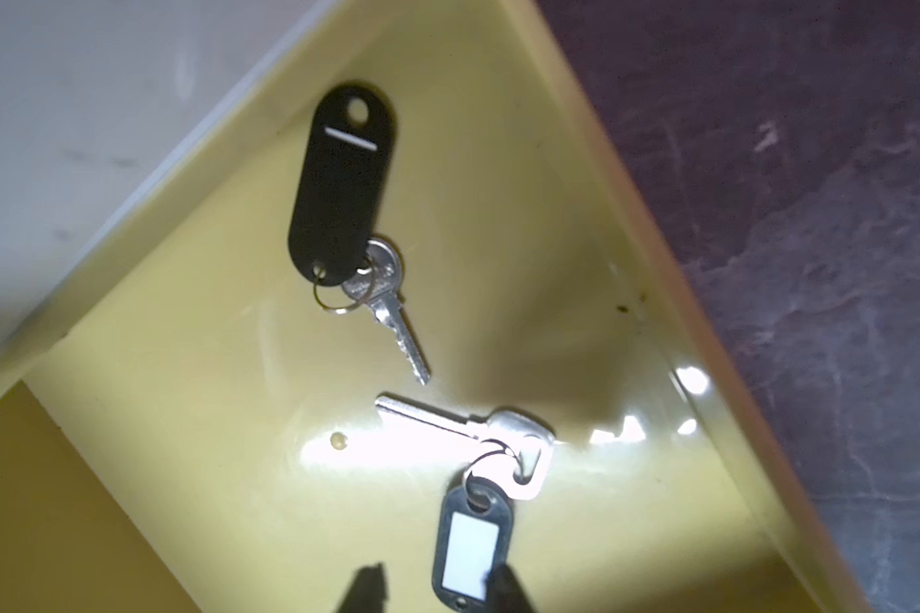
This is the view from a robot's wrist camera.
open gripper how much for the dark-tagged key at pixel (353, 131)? Approximately 2.2 cm.
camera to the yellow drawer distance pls Approximately 16.6 cm.
